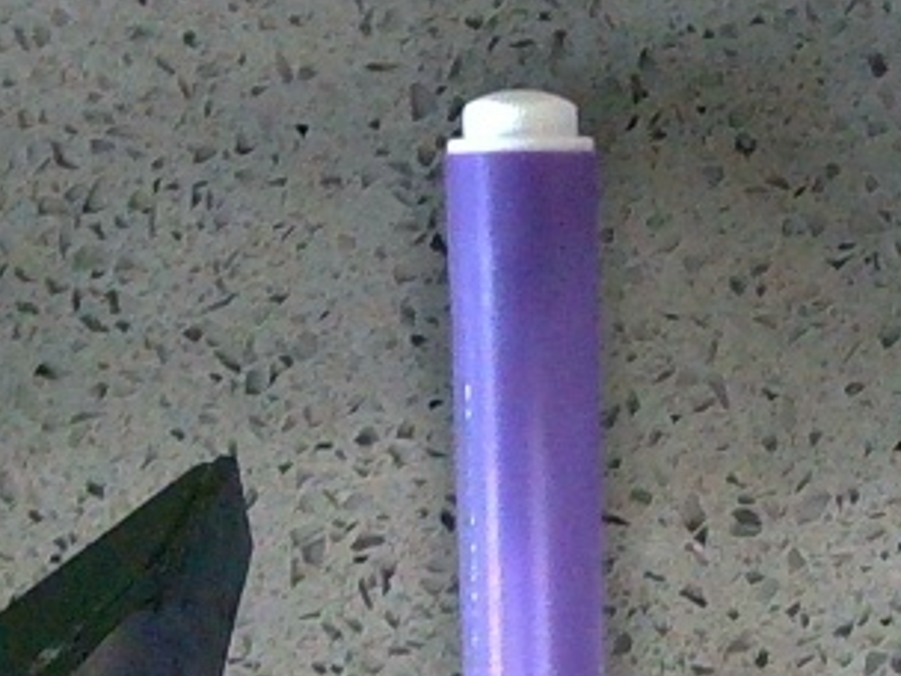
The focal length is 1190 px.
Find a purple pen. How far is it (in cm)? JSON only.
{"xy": [526, 188], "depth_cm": 12.1}
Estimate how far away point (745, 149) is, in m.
0.14
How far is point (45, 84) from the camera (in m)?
0.13
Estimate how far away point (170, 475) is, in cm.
13.5
